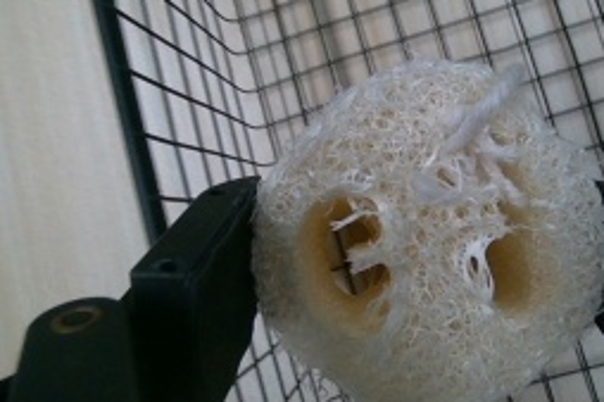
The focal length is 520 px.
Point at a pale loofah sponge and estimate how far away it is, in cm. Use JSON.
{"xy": [431, 246], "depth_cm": 7.2}
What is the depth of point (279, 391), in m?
0.174
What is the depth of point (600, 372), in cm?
16.2
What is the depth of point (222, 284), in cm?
7.3
